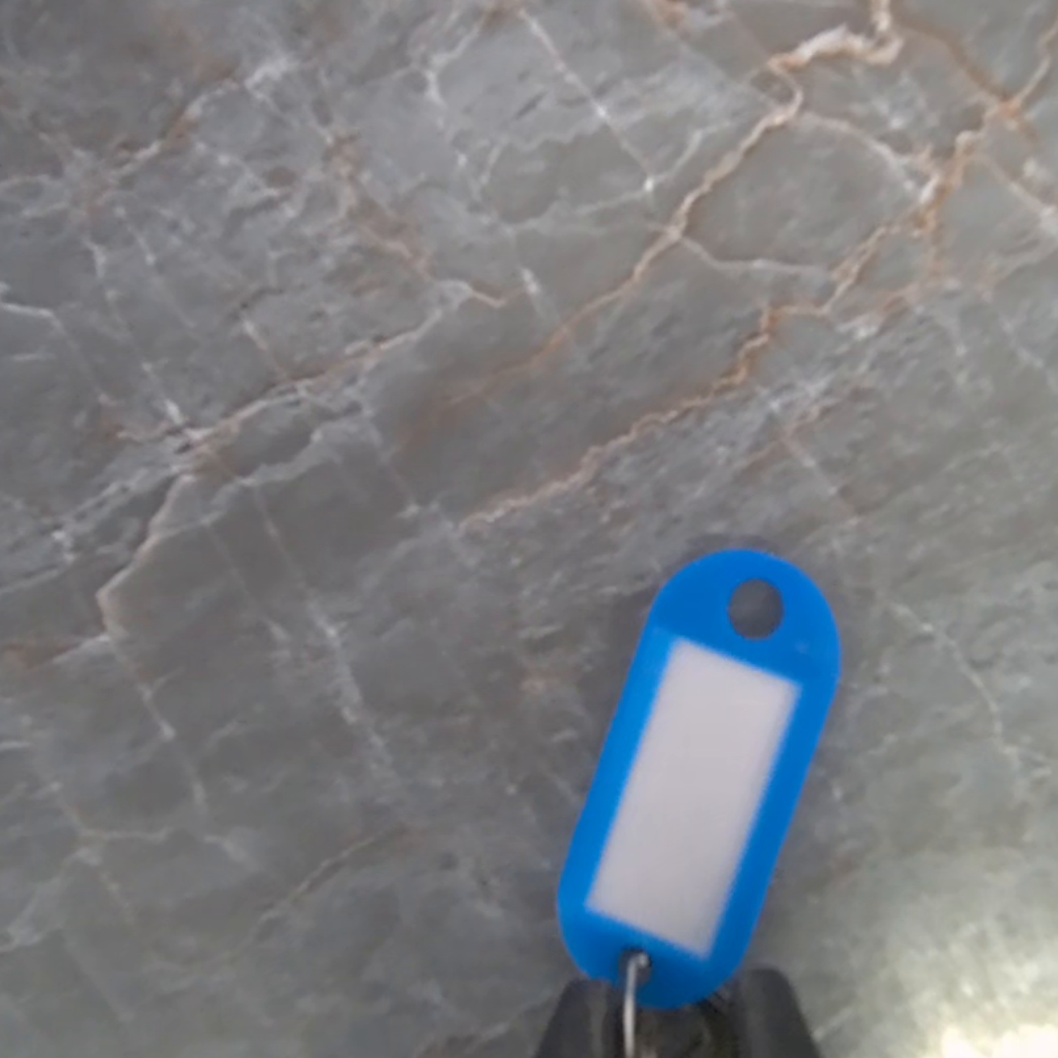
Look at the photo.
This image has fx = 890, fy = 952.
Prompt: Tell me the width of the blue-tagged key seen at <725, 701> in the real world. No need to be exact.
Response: 2 cm

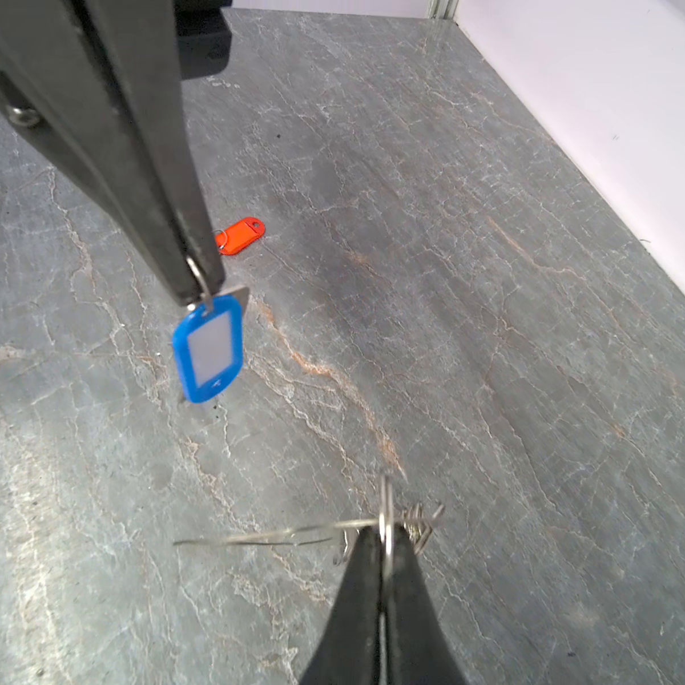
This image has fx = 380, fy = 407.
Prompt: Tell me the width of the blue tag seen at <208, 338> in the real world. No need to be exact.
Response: 2 cm

